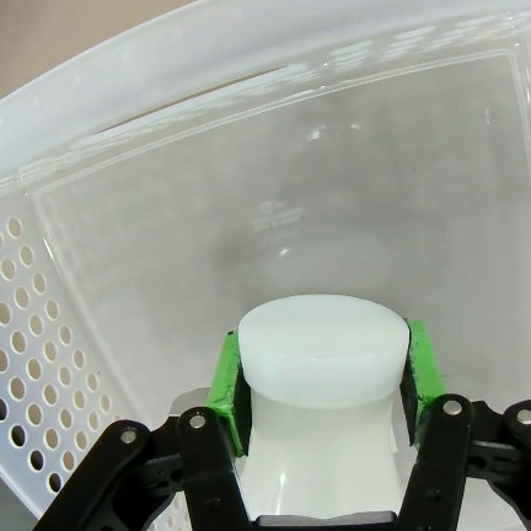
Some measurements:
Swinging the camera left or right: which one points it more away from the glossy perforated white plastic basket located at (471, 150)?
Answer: Left
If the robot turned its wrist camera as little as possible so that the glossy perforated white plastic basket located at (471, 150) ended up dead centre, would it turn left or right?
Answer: Right
